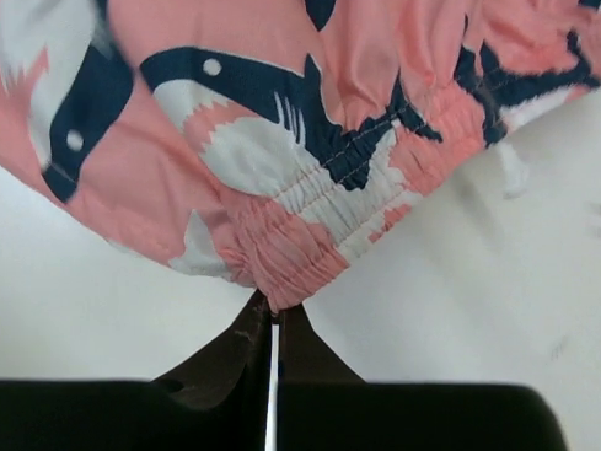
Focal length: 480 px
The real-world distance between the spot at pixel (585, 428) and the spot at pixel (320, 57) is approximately 29.9 cm.
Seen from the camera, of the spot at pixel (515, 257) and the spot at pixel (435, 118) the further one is the spot at pixel (515, 257).
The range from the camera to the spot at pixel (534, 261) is 28.9 cm.
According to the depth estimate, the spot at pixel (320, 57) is 18.9 cm from the camera.
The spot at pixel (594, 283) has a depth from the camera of 29.4 cm.
